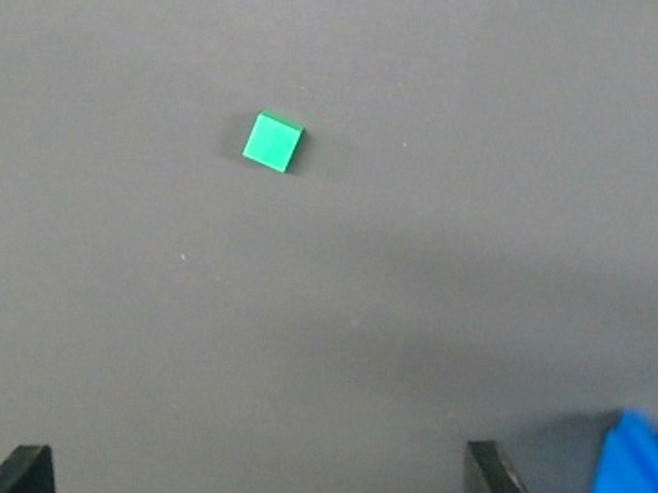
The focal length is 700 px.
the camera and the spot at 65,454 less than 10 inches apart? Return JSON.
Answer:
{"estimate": false}
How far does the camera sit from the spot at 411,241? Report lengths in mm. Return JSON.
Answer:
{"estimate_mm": 590}
